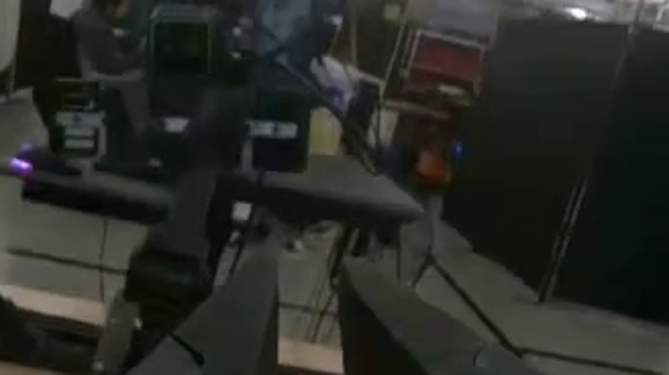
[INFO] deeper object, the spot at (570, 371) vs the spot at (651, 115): The spot at (651, 115)
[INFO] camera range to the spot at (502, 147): 4.9 m
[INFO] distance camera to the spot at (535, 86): 4.7 m
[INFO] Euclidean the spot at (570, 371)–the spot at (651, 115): 1.6 m
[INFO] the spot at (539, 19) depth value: 4.7 m
